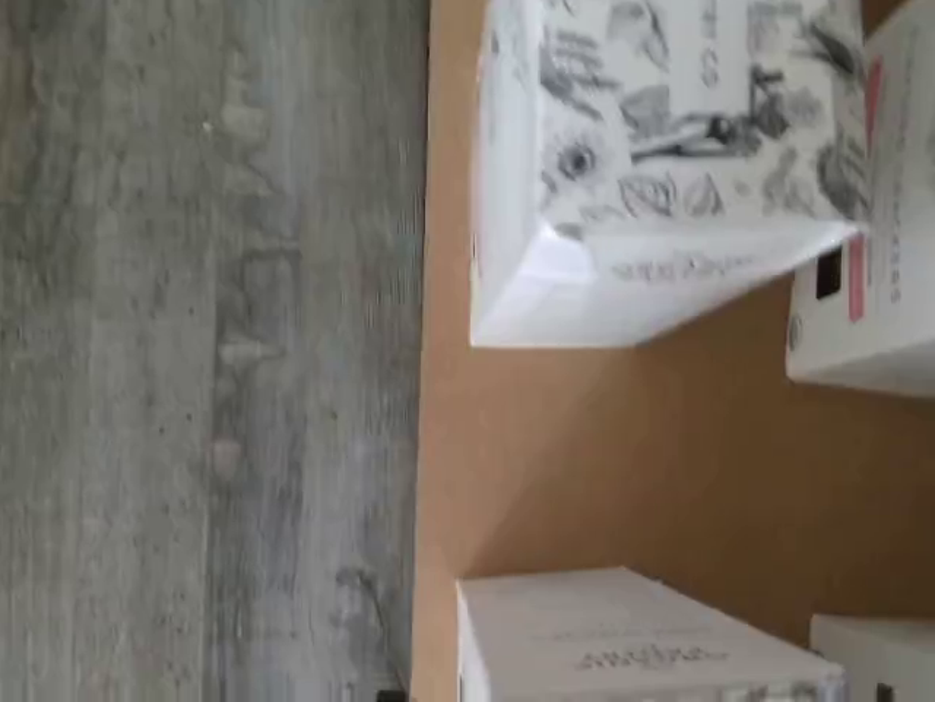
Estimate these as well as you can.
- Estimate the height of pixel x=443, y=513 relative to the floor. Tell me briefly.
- It's 7 cm up.
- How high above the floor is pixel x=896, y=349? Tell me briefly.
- It's 16 cm up.
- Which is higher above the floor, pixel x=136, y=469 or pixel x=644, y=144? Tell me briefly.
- It's pixel x=644, y=144.
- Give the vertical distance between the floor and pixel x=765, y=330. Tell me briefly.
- It's 8 cm up.
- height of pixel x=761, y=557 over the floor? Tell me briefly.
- Its height is 8 cm.
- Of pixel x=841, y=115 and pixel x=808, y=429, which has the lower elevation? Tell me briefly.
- Pixel x=808, y=429 is lower.
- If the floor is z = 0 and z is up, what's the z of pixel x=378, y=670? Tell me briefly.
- Its height is 0 cm.
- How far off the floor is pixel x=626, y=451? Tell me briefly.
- It's 7 cm up.
